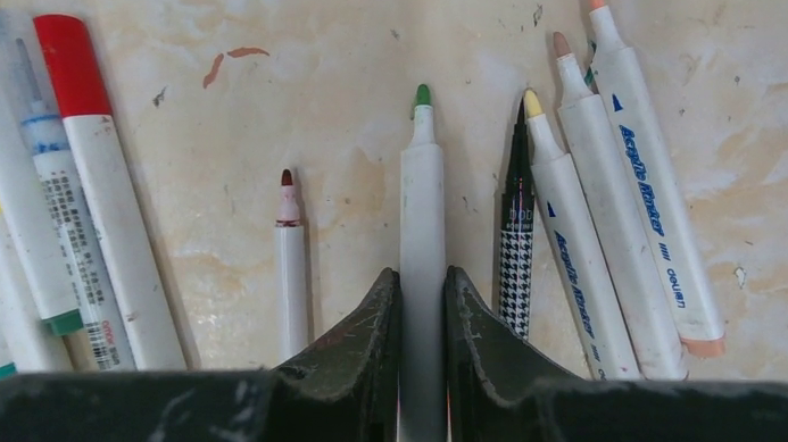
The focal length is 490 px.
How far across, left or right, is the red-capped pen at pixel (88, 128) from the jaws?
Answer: 10.3 cm left
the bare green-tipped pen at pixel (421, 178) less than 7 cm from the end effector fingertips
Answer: Yes
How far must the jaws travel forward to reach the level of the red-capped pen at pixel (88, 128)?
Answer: About 3.4 cm
